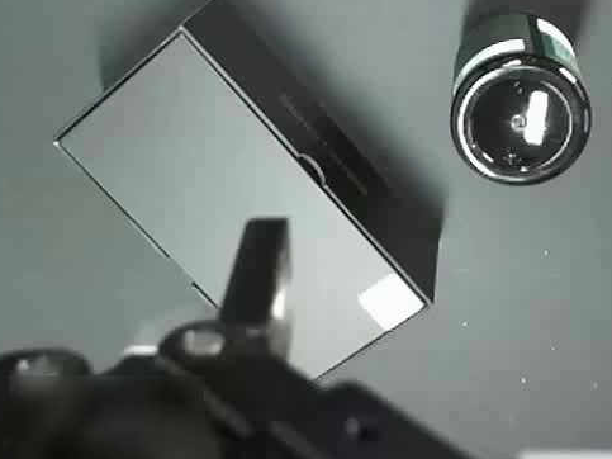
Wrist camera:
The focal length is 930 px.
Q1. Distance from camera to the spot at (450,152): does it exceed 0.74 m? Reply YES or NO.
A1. NO

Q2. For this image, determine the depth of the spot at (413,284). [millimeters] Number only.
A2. 503

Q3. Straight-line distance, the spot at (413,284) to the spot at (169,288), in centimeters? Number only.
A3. 19.0

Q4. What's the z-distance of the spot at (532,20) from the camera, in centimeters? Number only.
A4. 44.8

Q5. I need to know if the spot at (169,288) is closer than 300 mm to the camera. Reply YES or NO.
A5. NO

